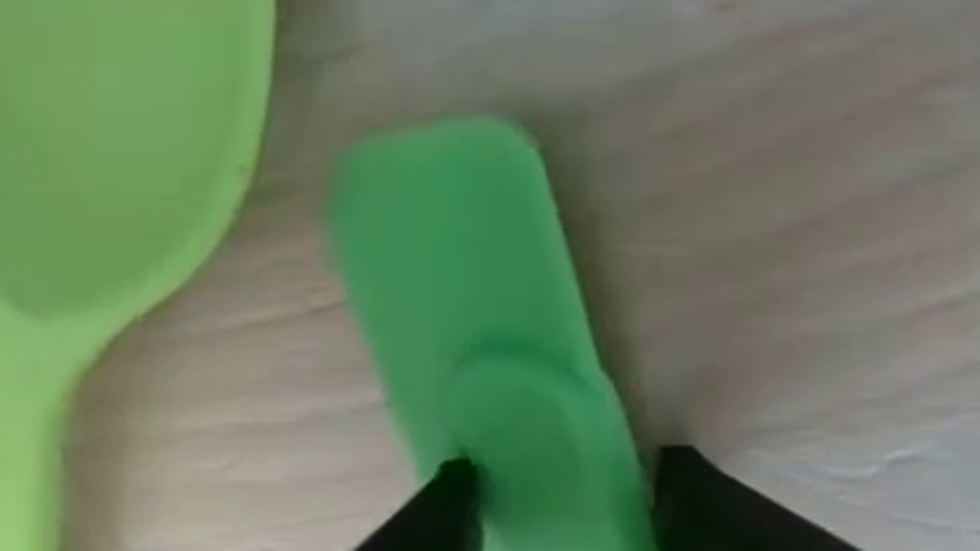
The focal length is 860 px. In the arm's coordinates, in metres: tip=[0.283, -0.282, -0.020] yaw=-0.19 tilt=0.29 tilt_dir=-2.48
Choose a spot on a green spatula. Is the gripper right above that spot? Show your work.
Green spatula: pixel (483, 348)
Where the gripper would land: (562, 488)
Error right in the image ≈ -0.009 m
Error up in the image ≈ 0.025 m
Image right, in the arm's axes = (cos(yaw), sin(yaw)) = (cos(-0.19), sin(-0.19)) = (0.982, -0.189)
Image up, in the arm's axes = (-sin(yaw), cos(yaw)) = (0.189, 0.982)
Move = error right × image right + error up × image up = -0.009 × (0.982, -0.189) + 0.025 × (0.189, 0.982) = (-0.004, 0.026) m
Goal = tip + move = (0.283, -0.282) + (-0.004, 0.026) = (0.279, -0.256) m
Length of the move = √((-0.004)² + 0.026²) = 0.026 m
Lined up (within 0.02 m)? 0.026 ≥ 0.02, so no
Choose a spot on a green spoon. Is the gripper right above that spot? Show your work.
Green spoon: pixel (49, 104)
Where the gripper would land: (562, 488)
Error right in the image ≈ -0.058 m
Error up in the image ≈ 0.047 m
Image right, in the arm's axes = (cos(yaw), sin(yaw)) = (cos(-0.19), sin(-0.19)) = (0.982, -0.189)
Image up, in the arm's axes = (-sin(yaw), cos(yaw)) = (0.189, 0.982)
Move = error right × image right + error up × image up = -0.058 × (0.982, -0.189) + 0.047 × (0.189, 0.982) = (-0.048, 0.057) m
Goal = tip + move = (0.283, -0.282) + (-0.048, 0.057) = (0.235, -0.225) m
Length of the move = √((-0.048)² + 0.057²) = 0.075 m
Lined up (within 0.02 m)? 0.075 ≥ 0.02, so no
